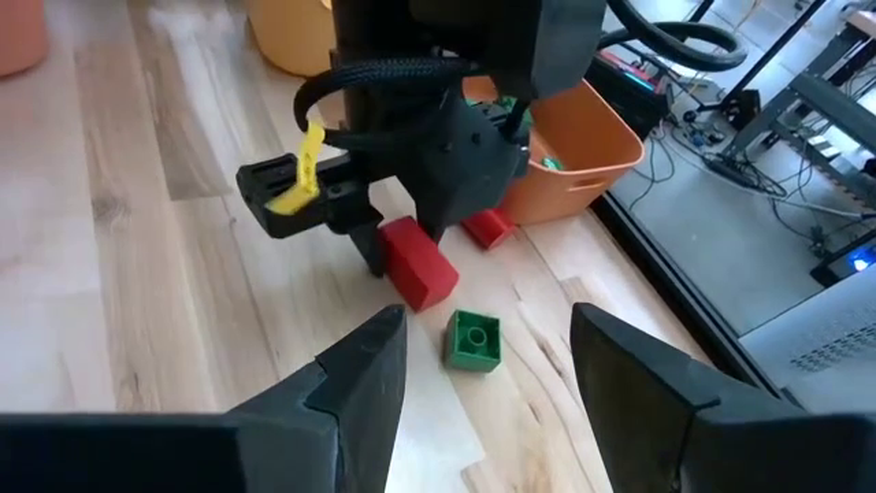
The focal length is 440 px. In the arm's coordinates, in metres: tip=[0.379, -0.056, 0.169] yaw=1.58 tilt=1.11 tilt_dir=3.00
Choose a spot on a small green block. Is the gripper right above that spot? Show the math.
Small green block: pixel (472, 343)
Where the gripper would land: below the image
Gap right in the image ≈ 0.051 m
Gap up in the image ≈ 0.086 m
Image right, in the arm's axes = (cos(yaw), sin(yaw)) = (cos(1.58), sin(1.58)) = (-0.009, 1.000)
Image up, in the arm's axes = (-sin(yaw), cos(yaw)) = (-1.000, -0.009)
Move = gap right * image right + gap up * image up = 0.051 * (-0.009, 1.000) + 0.086 * (-1.000, -0.009) = (-0.086, 0.050) m
New position = tip + move = (0.379, -0.056) + (-0.086, 0.050) = (0.293, -0.006) m
Length of the move = sqrt((-0.086)^2 + 0.050^2) = 0.099 m
Lined up (within 0.02 m)? 0.099 >= 0.02, so no
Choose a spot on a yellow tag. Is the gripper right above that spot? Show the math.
Yellow tag: pixel (299, 196)
Where the gripper would land: below the image
Gap right in the image ≈ -0.066 m
Gap up in the image ≈ 0.107 m
Image right, in the arm's axes = (cos(yaw), sin(yaw)) = (cos(1.58), sin(1.58)) = (-0.009, 1.000)
Image up, in the arm's axes = (-sin(yaw), cos(yaw)) = (-1.000, -0.009)
Move = gap right * image right + gap up * image up = -0.066 * (-0.009, 1.000) + 0.107 * (-1.000, -0.009) = (-0.106, -0.067) m
New position = tip + move = (0.379, -0.056) + (-0.106, -0.067) = (0.273, -0.123) m
Length of the move = sqrt((-0.106)^2 + (-0.067)^2) = 0.125 m
Lined up (within 0.02 m)? 0.125 >= 0.02, so no
